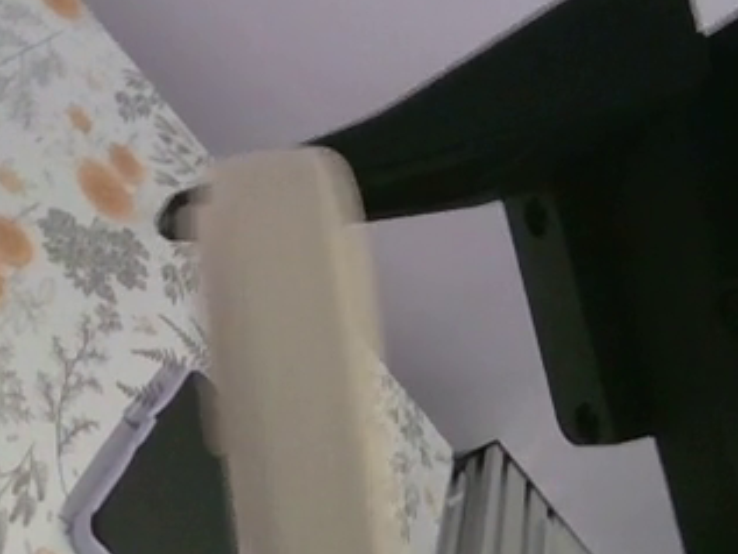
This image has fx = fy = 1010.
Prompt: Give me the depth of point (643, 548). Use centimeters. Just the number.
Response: 85.7

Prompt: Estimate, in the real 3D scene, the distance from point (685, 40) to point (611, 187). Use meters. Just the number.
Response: 0.041

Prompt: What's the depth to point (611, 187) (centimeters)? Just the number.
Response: 18.8

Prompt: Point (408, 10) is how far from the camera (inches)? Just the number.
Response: 28.3

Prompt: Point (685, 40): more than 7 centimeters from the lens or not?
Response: yes

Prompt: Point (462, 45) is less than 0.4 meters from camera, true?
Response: no

